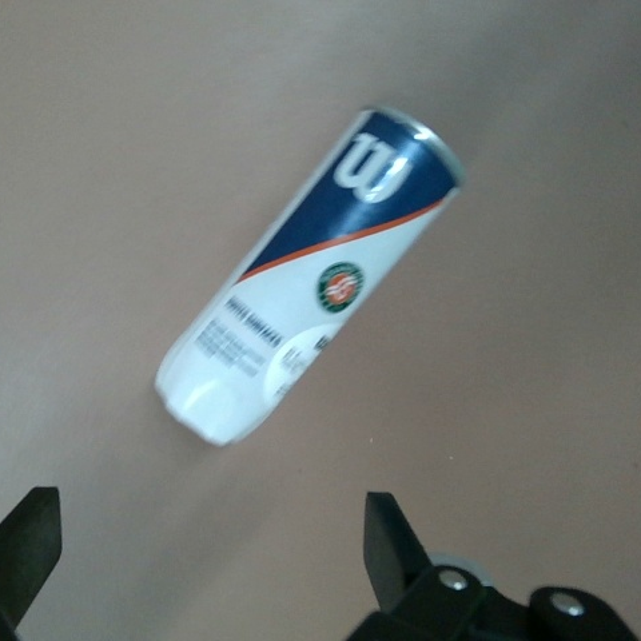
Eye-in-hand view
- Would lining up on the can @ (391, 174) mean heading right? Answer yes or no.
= yes
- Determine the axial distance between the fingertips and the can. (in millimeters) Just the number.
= 124
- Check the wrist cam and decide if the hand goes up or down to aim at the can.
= up
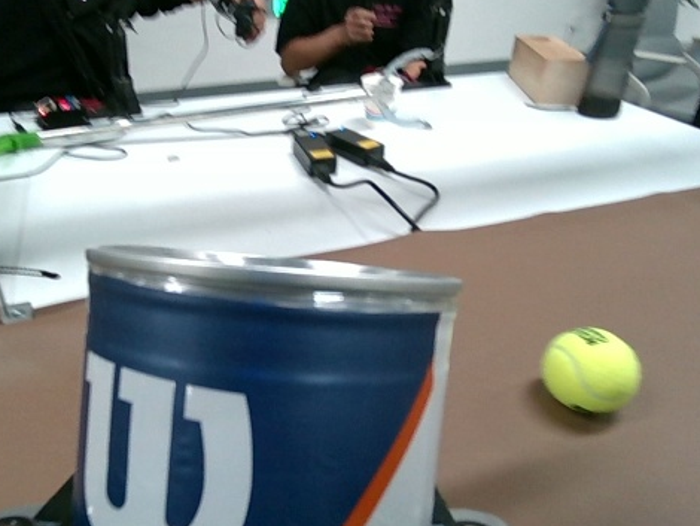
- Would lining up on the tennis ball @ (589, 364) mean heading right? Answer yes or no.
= yes
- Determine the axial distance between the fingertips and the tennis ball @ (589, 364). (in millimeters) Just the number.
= 271
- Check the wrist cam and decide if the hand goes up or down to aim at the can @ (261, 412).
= up
